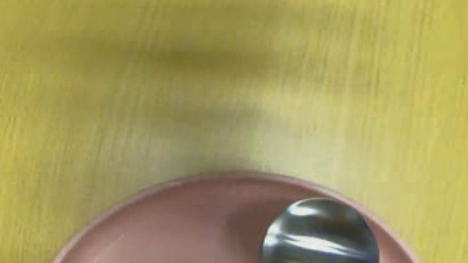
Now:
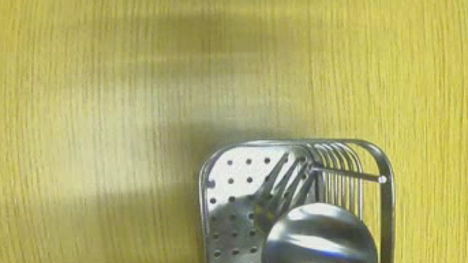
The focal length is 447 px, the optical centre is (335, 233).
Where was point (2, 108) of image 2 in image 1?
out of view
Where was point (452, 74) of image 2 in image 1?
out of view
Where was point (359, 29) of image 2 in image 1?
out of view
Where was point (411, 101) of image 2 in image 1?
out of view
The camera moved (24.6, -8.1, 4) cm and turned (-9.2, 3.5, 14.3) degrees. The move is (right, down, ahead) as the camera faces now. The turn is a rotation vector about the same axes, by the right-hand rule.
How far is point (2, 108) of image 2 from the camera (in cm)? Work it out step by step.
In image 1: out of view, so can't triangulate
Depth by eye ≈ 20.1 cm
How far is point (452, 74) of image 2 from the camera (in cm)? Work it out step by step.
In image 1: out of view, so can't triangulate
Depth by eye ≈ 31.0 cm
